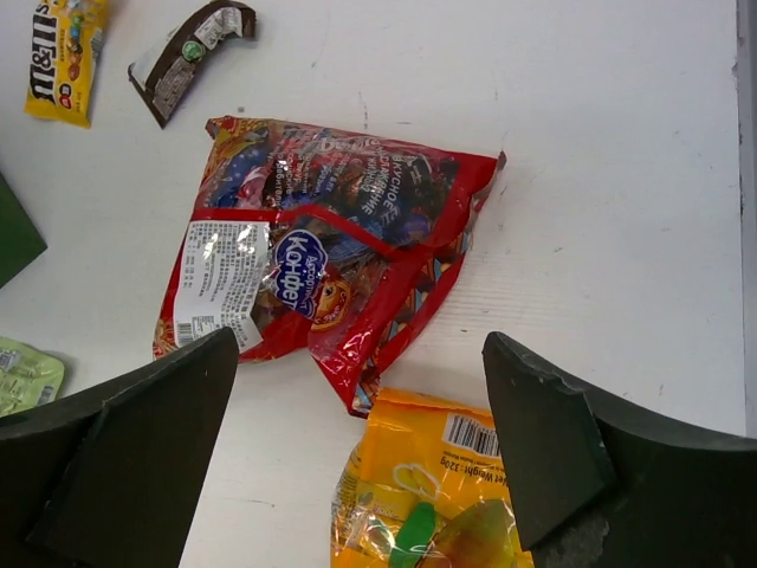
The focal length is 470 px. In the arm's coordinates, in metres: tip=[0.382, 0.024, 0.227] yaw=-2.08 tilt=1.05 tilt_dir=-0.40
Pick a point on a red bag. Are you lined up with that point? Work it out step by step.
Red bag: pixel (324, 245)
Where the gripper would land, going straight down: (420, 355)
Error right in the image: about -0.052 m
Error up in the image: about 0.066 m
Image right, in the arm's axes = (cos(yaw), sin(yaw)) = (cos(-2.08), sin(-2.08)) = (-0.487, -0.873)
Image up, in the arm's axes = (-sin(yaw), cos(yaw)) = (0.873, -0.487)
Move = error right * image right + error up * image up = -0.052 * (-0.487, -0.873) + 0.066 * (0.873, -0.487) = (0.083, 0.013) m
Target = tip + move = (0.382, 0.024) + (0.083, 0.013) = (0.465, 0.037) m
Distance to move = sqrt(0.083^2 + 0.013^2) = 0.084 m
Lined up (within 0.02 m)? 0.084 >= 0.02, so no
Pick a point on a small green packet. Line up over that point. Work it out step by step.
Small green packet: pixel (30, 373)
Where the gripper would land, going straight down: (420, 355)
Error right in the image: about -0.338 m
Error up in the image: about -0.019 m
Image right, in the arm's axes = (cos(yaw), sin(yaw)) = (cos(-2.08), sin(-2.08)) = (-0.487, -0.873)
Image up, in the arm's axes = (-sin(yaw), cos(yaw)) = (0.873, -0.487)
Move = error right * image right + error up * image up = -0.338 * (-0.487, -0.873) + (-0.019) * (0.873, -0.487) = (0.148, 0.304) m
Target = tip + move = (0.382, 0.024) + (0.148, 0.304) = (0.530, 0.328) m
Distance to move = sqrt(0.148^2 + 0.304^2) = 0.338 m
Lined up before the move (within 0.02 m)? 0.338 >= 0.02, so no
